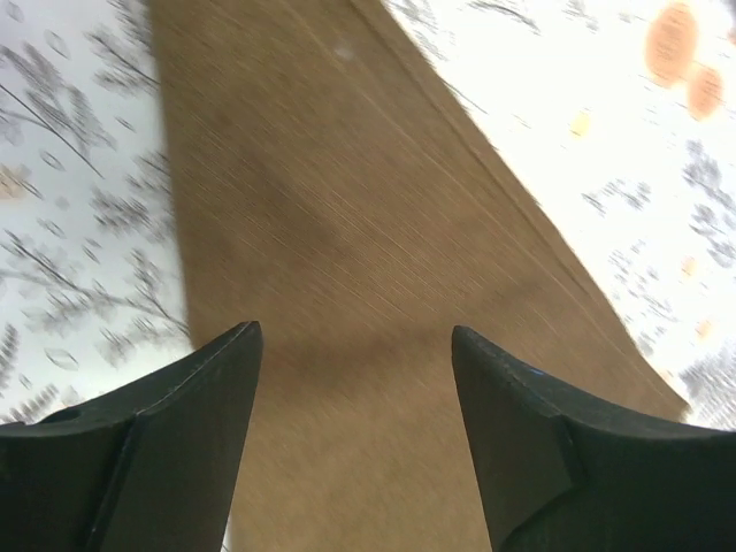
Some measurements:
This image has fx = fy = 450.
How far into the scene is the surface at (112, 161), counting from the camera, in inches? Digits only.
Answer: 6.3
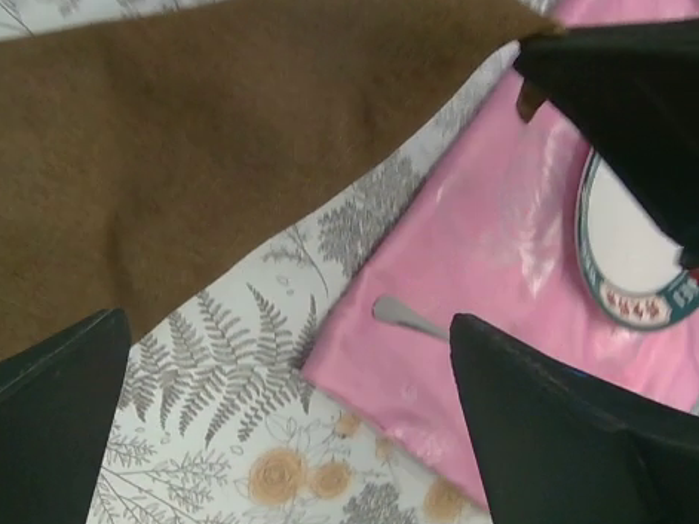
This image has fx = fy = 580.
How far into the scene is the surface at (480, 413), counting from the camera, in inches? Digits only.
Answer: 5.1
